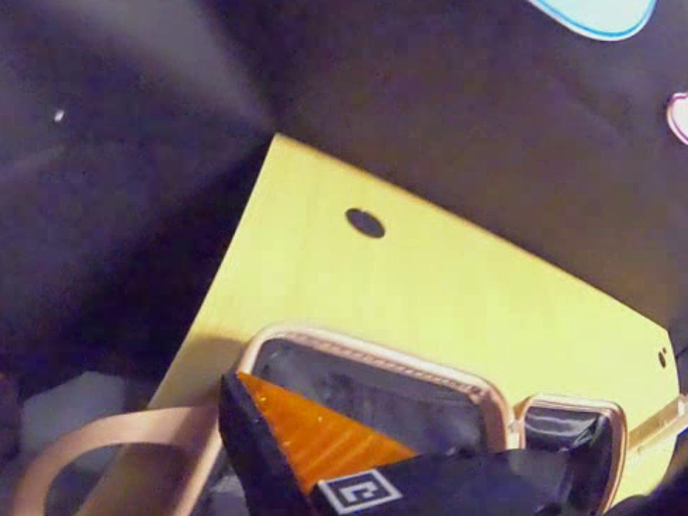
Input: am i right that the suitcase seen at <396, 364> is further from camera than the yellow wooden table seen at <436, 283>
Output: no
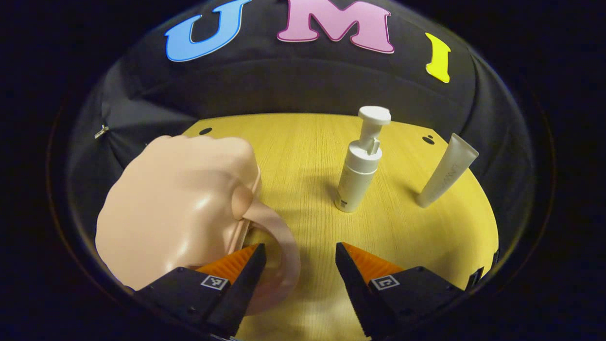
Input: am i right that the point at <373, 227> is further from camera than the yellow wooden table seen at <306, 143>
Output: no
